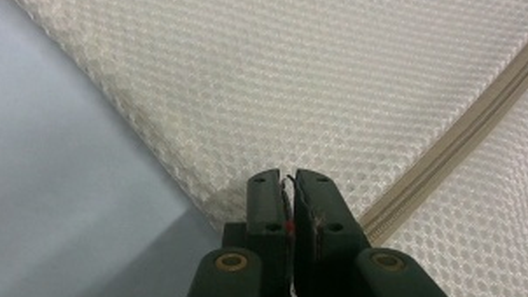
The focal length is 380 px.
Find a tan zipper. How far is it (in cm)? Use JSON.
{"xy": [409, 191], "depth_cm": 12.7}
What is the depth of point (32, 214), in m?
0.102
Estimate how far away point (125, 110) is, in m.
0.114
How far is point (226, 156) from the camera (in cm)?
11.7
